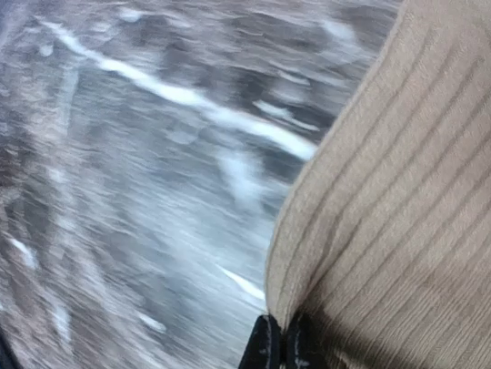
(1) Relative to the gripper, is the tan sock on the left?
Solution: Nope.
(2) Please report the distance between the lens and the tan sock. (Unit: centimeters) No need to be exact.
Solution: Approximately 8 centimetres.
